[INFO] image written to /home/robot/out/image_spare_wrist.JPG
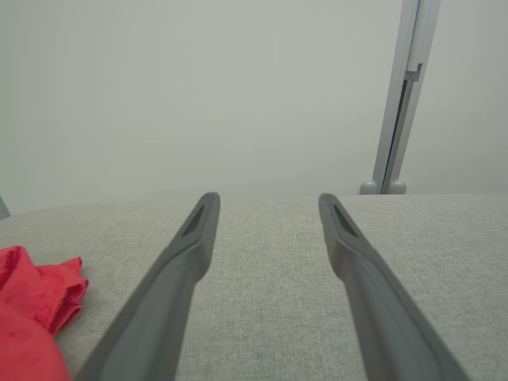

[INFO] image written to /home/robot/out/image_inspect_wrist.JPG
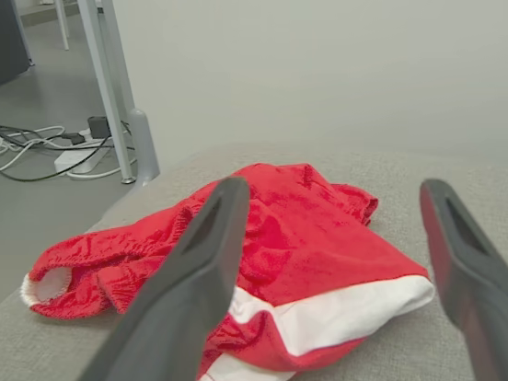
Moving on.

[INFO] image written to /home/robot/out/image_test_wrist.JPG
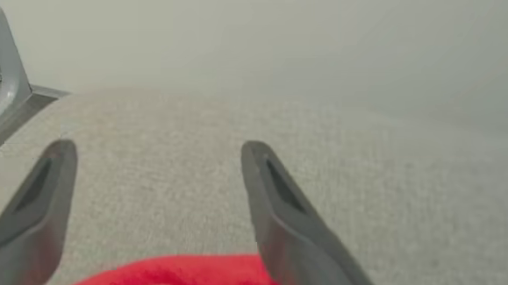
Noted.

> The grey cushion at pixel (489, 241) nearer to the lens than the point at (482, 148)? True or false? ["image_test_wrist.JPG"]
True.
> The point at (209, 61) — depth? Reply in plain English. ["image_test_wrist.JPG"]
614 mm, roughly.
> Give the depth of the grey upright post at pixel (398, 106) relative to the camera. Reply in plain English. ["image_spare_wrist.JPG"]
Estimated at 514 mm.
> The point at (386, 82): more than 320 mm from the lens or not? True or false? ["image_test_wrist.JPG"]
True.
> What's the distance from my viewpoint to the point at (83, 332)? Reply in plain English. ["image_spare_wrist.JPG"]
Somewhere near 173 mm.
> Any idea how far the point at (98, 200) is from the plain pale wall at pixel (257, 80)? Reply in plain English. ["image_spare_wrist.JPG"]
It comes to 495 mm.
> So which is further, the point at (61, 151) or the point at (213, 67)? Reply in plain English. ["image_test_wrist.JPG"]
The point at (213, 67) is more distant.
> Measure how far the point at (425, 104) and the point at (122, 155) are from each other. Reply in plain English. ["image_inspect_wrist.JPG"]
779 mm or so.
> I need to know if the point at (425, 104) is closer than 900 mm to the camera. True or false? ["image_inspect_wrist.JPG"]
True.
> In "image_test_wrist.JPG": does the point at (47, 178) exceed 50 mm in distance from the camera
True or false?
True.
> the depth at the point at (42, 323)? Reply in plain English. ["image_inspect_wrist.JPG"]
That's 322 mm.
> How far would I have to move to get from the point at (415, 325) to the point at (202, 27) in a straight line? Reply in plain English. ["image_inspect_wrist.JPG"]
I get 709 mm.
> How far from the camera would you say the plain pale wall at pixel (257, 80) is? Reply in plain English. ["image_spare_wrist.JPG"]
It's about 509 mm away.
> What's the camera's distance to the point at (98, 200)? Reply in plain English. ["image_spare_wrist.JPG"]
Around 680 mm.
